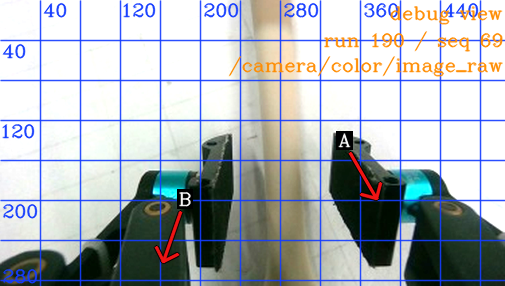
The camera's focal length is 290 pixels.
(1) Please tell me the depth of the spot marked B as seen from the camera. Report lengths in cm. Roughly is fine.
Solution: The spot marked B has a depth from the camera of 5 cm.
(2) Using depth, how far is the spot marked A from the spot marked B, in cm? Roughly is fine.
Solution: The Euclidean distance from the spot marked A to the spot marked B measures 5 cm.
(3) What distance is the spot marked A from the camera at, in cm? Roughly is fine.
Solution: Looking through the camera, the spot marked A is about 7 cm away.
